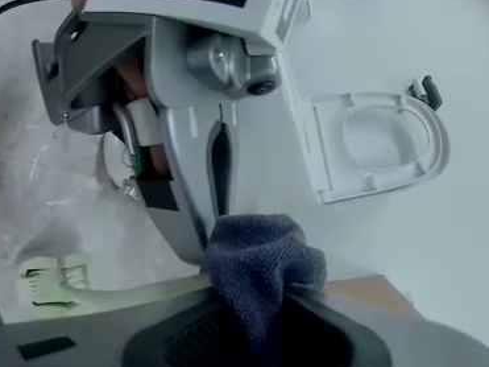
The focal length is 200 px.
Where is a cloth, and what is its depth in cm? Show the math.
Location: (256, 256)
Edge pixels: (222, 298), (307, 247)
Apparent size = sqrt((307 - 222)**2 + (298 - 247)**2) = 99 px
Actual size ~ 4.5 cm
Depth = focal length * actual size / apparent size = 200 * 4.5 / 99 = 9.1 cm
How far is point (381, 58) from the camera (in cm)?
90.0
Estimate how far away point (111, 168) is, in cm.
37.0
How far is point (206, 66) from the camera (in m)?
0.064
